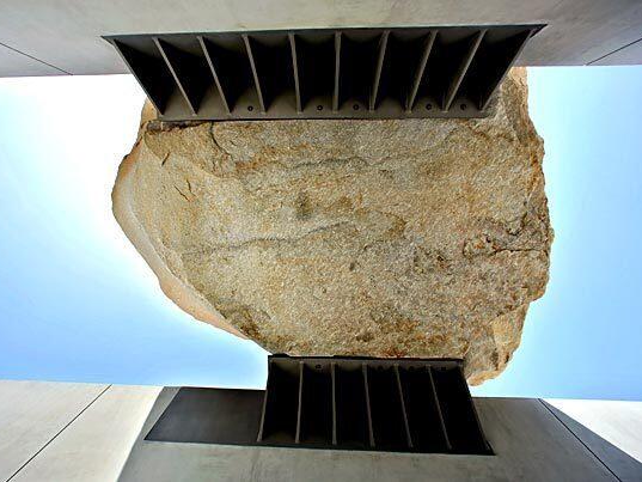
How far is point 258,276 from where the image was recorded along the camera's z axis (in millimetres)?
3969

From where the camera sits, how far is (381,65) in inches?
117

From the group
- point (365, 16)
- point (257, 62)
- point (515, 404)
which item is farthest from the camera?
point (515, 404)

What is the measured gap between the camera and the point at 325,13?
2.48m

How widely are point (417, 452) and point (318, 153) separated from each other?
235 centimetres

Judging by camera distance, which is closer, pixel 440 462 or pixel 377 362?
pixel 440 462

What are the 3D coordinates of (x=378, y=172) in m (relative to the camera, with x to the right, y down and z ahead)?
(0.46, -0.55, 3.66)

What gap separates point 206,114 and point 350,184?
125 cm

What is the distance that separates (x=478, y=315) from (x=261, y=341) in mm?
1972

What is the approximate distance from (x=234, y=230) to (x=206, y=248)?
31 cm

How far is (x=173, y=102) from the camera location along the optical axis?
3.57 meters

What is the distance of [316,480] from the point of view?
308 cm

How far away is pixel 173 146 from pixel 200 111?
0.36 meters

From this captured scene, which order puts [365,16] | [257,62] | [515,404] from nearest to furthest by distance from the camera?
[365,16]
[257,62]
[515,404]

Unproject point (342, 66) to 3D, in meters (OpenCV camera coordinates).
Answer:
(0.15, -1.22, 3.18)

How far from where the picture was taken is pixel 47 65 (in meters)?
3.27

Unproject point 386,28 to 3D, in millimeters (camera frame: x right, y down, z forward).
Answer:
(380, -1230, 2636)

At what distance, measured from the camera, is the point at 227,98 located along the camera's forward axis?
11.2ft

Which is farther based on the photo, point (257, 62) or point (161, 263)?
point (161, 263)

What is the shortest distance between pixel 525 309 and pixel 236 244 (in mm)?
2665

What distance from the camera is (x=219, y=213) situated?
12.5 ft

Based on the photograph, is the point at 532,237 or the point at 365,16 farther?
the point at 532,237

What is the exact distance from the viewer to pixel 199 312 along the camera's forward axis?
15.7ft
